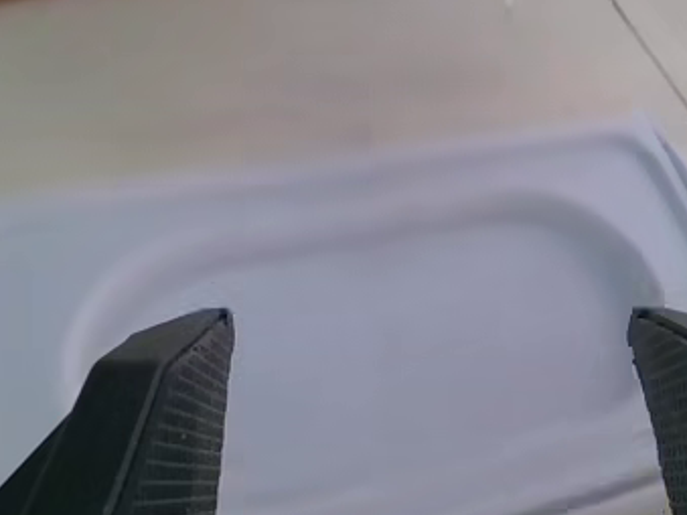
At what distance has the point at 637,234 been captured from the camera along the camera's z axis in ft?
0.715

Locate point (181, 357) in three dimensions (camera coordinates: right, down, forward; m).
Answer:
(-0.016, 0.010, 0.080)

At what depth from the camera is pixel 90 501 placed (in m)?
0.062

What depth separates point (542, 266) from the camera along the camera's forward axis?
0.673 feet

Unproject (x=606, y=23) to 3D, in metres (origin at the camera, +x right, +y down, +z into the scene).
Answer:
(0.096, -0.085, 0.290)

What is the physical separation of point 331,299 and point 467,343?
3.3 centimetres

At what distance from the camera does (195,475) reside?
0.080m

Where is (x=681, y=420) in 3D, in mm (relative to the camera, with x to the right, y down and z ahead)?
(37, 18, 86)

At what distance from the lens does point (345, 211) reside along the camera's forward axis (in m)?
0.207

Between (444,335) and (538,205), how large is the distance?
5.6cm

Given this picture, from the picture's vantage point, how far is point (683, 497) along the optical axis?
85mm

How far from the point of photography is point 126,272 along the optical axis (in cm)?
18.3

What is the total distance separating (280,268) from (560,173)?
9.0 centimetres

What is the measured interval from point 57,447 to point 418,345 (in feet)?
0.398

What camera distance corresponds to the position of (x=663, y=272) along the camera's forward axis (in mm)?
210

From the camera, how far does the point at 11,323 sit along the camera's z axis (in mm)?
170

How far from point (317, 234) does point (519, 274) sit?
0.171 ft
